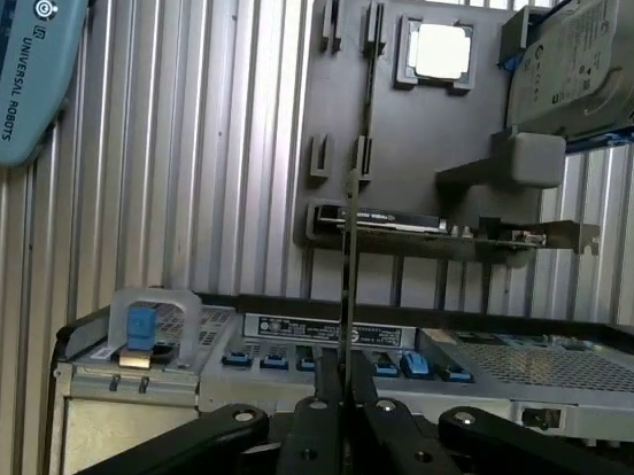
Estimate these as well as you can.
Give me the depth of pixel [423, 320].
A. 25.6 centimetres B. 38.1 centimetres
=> B.
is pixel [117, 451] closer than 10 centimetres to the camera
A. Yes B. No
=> B.
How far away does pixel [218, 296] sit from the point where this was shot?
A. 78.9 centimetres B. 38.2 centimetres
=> B.
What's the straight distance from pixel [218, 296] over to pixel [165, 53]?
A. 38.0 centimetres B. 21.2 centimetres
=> B.
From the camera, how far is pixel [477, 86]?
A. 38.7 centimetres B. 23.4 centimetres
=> A.
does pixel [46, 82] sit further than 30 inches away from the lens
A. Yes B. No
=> B.
